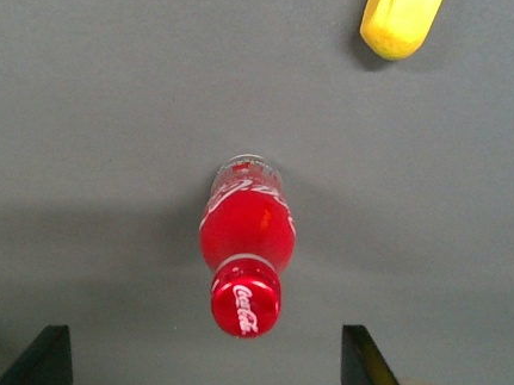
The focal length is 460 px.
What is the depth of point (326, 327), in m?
0.38
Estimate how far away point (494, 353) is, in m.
0.38
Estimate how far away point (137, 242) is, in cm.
36.4
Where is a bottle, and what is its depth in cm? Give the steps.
Position in the image: (246, 224)
Endpoints: (200, 246), (293, 246)
Size in pixels = 293 − 200 = 93 px
Real size ≈ 4.4 cm
Distance from the camera = focal length × real size / size in pixels = 460 × 4.4 / 93 = 21.8 cm
